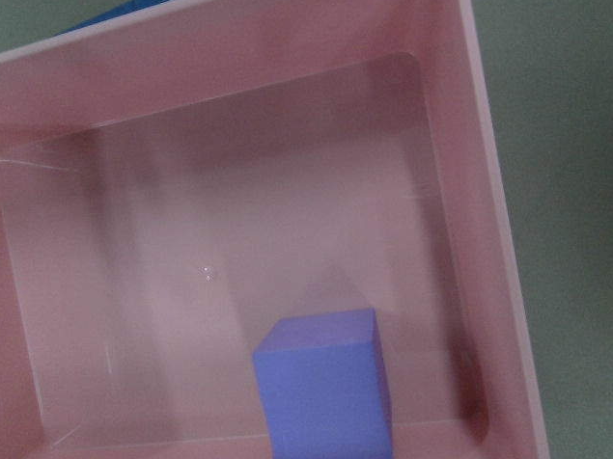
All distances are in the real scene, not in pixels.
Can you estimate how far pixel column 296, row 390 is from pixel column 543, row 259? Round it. 6 in
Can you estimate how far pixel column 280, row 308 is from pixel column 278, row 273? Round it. 1 in
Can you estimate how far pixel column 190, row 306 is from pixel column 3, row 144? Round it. 7 in
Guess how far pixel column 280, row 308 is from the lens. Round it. 11 in
